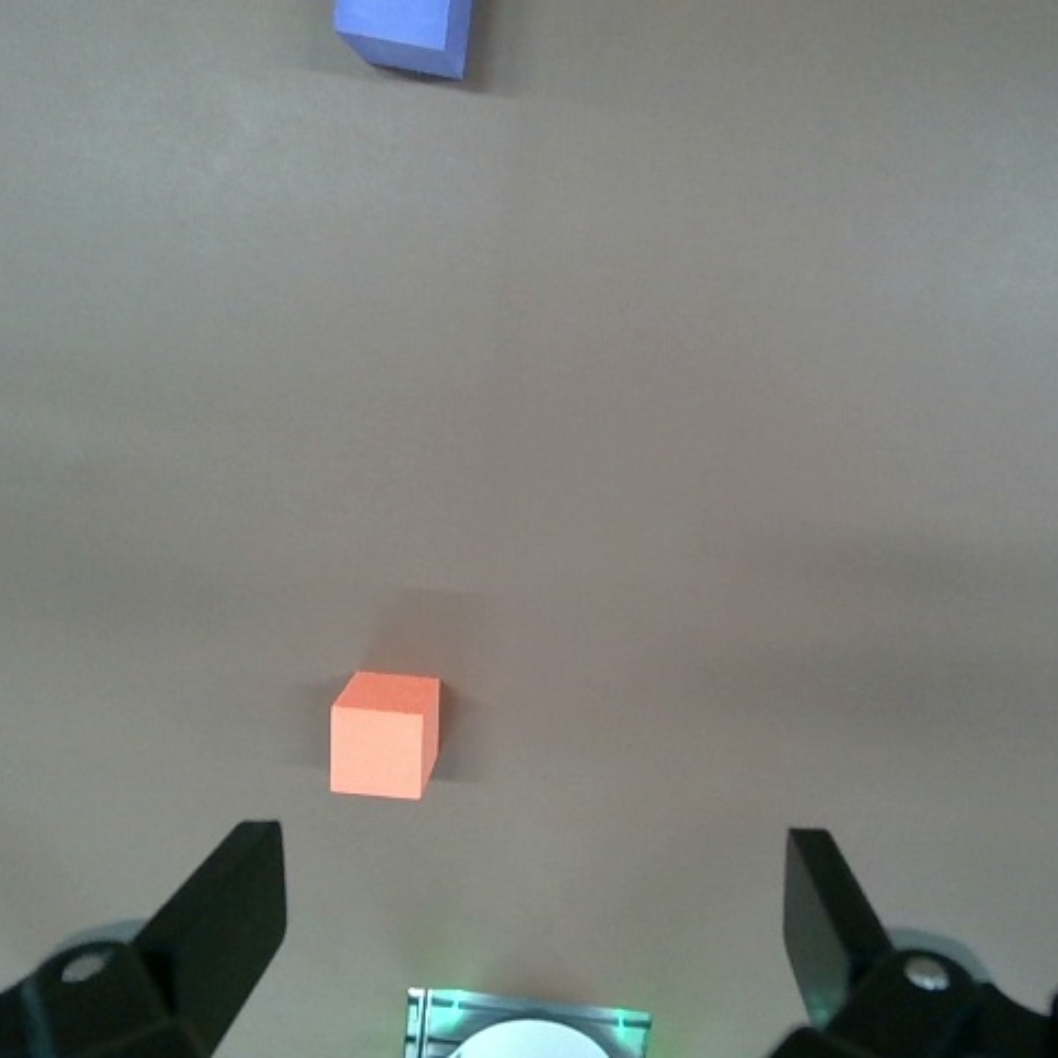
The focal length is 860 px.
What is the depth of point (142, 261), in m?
0.537
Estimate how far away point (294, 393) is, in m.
0.557
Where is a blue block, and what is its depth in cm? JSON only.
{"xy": [408, 34], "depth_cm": 44.7}
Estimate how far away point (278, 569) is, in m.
0.588
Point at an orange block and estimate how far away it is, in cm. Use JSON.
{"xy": [384, 715], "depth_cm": 55.5}
